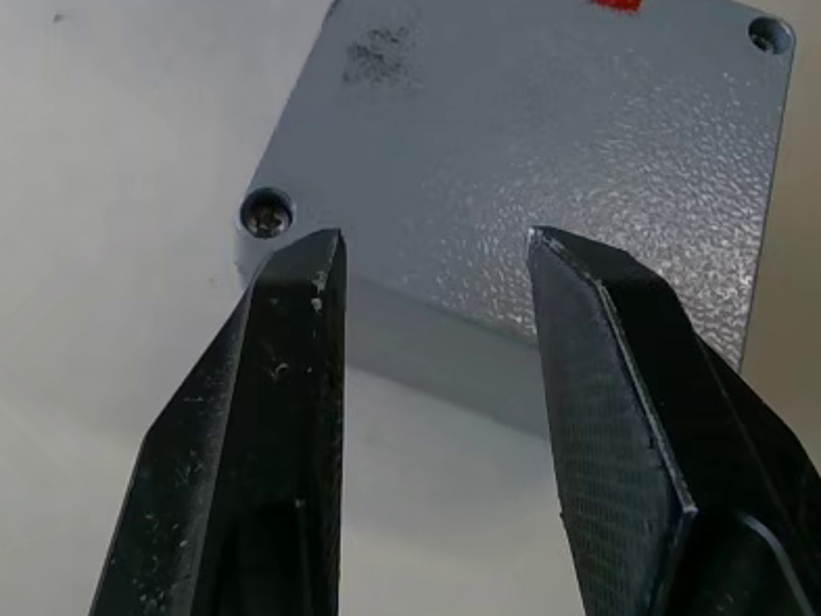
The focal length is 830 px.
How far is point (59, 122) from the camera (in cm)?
18.2
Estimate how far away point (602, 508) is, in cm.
7.1
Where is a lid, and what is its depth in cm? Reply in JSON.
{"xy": [527, 128], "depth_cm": 13.0}
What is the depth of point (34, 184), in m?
0.176
